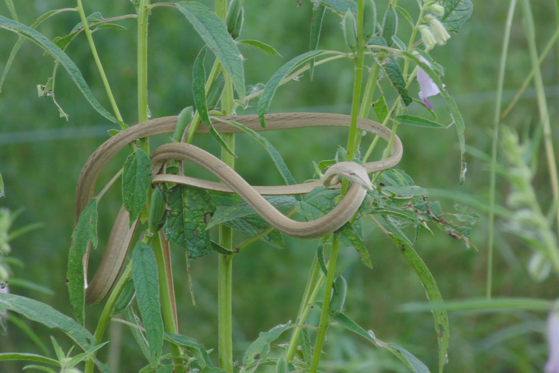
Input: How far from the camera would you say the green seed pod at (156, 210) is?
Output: The green seed pod at (156, 210) sits about 42 centimeters away.
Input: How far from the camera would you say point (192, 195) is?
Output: Point (192, 195) sits about 43 centimeters away.
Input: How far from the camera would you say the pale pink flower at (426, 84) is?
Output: The pale pink flower at (426, 84) sits about 42 centimeters away.
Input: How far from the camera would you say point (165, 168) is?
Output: Point (165, 168) sits about 44 centimeters away.
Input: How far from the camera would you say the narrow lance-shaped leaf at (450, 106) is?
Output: The narrow lance-shaped leaf at (450, 106) sits about 39 centimeters away.
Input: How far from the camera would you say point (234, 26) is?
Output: Point (234, 26) sits about 41 centimeters away.
